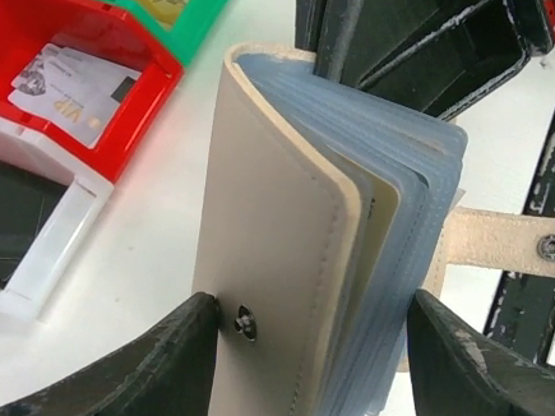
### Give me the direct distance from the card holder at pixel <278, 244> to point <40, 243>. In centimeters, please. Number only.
33.3

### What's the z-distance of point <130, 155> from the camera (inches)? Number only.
17.8

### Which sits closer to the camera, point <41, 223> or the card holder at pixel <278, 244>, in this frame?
card holder at pixel <278, 244>

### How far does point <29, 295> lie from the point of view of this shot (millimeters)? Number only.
399

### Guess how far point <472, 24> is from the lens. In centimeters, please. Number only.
16.2

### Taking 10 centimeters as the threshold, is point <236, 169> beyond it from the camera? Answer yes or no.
yes

